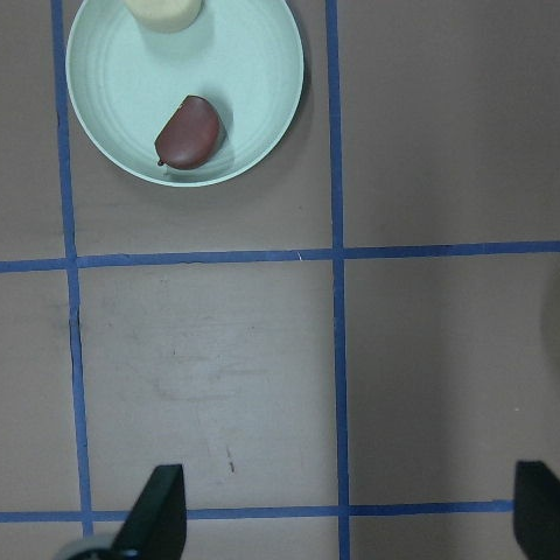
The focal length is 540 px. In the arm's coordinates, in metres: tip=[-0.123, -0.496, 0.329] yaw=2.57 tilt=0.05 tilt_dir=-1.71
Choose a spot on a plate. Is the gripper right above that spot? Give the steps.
Plate: pixel (267, 70)
Going straight down, the gripper lands at: (325, 323)
Error right in the image ≈ -0.049 m
Error up in the image ≈ 0.223 m
Image right, in the arm's axes = (cos(yaw), sin(yaw)) = (cos(2.57), sin(2.57)) = (-0.841, 0.541)
Image up, in the arm's axes = (-sin(yaw), cos(yaw)) = (-0.541, -0.841)
Move = error right * image right + error up * image up = -0.049 * (-0.841, 0.541) + 0.223 * (-0.541, -0.841) = (-0.079, -0.214) m
Goal = tip + move = (-0.123, -0.496) + (-0.079, -0.214) = (-0.202, -0.710) m
Distance to move = sqrt((-0.079)^2 + (-0.214)^2) = 0.228 m
Lined up (within 0.02 m)? 0.228 >= 0.02, so no
